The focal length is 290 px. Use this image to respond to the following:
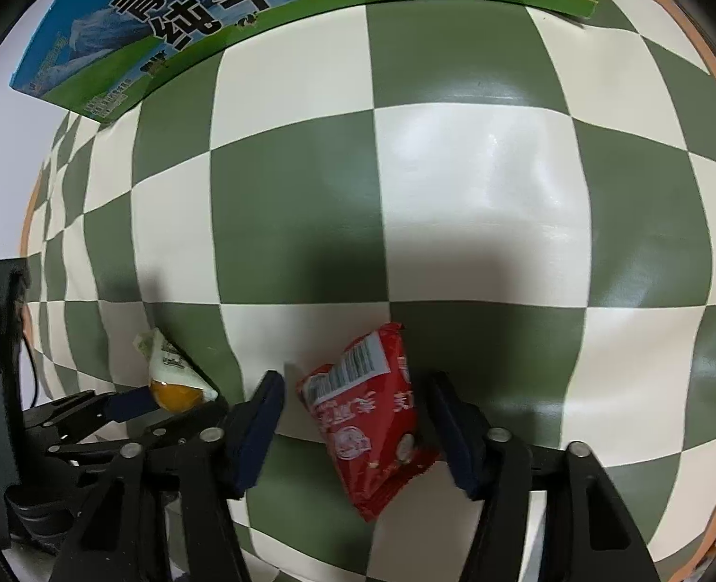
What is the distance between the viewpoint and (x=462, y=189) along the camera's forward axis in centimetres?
9.8

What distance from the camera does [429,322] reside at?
0.353 ft

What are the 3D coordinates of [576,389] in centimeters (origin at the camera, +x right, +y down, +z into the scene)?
(9.1, 4.0, 9.1)

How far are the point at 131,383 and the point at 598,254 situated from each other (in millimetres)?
305

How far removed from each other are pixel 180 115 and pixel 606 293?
0.238 metres

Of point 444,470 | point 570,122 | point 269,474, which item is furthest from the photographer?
point 269,474

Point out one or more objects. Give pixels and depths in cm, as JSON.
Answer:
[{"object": "red snack packet", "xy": [371, 416], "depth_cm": 8.8}]

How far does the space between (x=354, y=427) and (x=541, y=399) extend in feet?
0.252

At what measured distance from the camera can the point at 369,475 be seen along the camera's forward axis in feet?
0.271

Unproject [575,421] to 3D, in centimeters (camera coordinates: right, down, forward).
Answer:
(9.4, 5.5, 9.1)

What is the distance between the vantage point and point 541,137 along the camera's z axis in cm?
8.5

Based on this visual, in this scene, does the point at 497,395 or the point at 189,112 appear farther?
the point at 189,112

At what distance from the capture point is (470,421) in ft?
0.255

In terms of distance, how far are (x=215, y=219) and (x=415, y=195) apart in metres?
0.094

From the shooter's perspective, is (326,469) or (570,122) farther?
(326,469)

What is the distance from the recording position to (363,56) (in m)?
0.099

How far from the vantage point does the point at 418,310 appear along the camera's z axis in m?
0.109

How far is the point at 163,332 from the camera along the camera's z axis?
154mm
